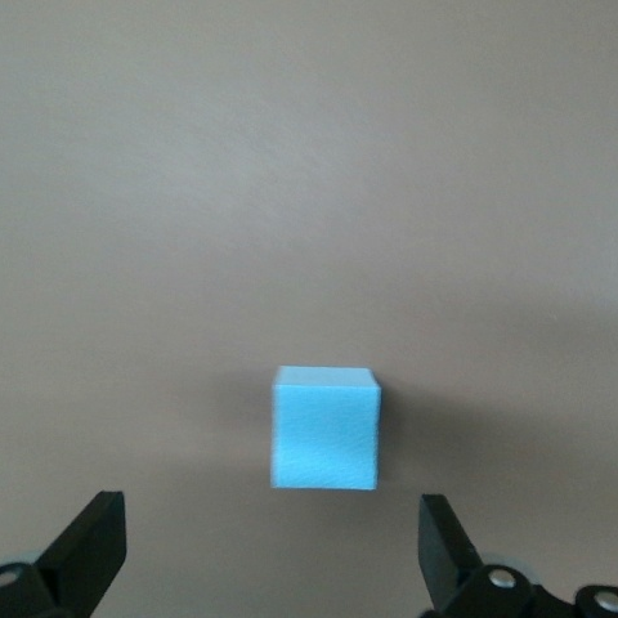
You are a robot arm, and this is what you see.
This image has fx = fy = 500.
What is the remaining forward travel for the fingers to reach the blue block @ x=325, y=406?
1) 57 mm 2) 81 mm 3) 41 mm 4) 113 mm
4
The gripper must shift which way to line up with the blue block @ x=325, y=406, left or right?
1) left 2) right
2
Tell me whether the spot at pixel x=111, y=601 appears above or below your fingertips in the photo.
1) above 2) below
2
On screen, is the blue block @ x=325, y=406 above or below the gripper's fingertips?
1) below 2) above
2
